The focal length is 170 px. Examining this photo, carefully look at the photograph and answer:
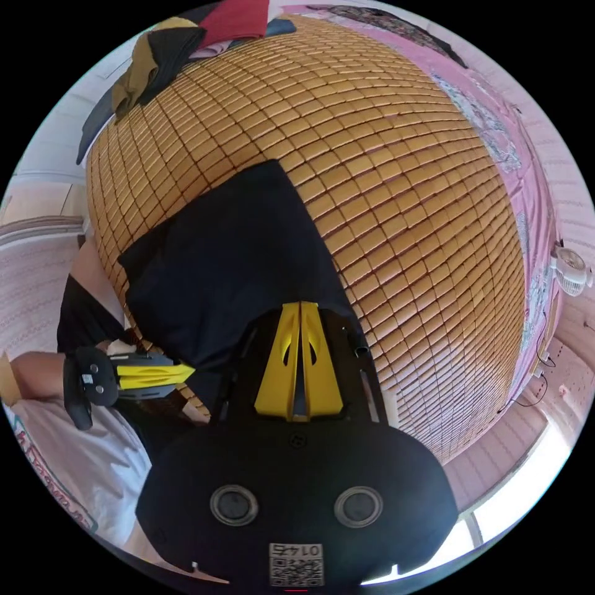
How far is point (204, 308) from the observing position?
219mm

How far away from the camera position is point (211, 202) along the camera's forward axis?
18.8 cm

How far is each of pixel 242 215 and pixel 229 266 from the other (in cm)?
6.6

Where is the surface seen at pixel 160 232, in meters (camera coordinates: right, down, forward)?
(-0.202, -0.103, 0.199)

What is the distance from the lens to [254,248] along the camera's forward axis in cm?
20.3

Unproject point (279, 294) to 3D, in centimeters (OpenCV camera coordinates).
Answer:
(-2.0, -0.9, 21.5)

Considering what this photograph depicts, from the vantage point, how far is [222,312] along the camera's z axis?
0.713 ft

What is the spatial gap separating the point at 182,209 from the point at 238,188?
3.47 inches

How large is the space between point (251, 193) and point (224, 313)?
6.16 inches

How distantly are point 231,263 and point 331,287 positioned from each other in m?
0.13

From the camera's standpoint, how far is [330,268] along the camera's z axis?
8.33 inches

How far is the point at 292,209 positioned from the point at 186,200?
0.15 metres

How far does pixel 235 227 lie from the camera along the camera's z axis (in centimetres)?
19.6

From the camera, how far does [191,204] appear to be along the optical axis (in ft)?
0.62

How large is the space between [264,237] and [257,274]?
4.7 cm

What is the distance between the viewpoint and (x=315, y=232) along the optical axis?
0.20m

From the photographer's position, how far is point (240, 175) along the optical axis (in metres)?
0.18

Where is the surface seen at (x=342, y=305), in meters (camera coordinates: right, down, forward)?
(0.062, 0.005, 0.222)
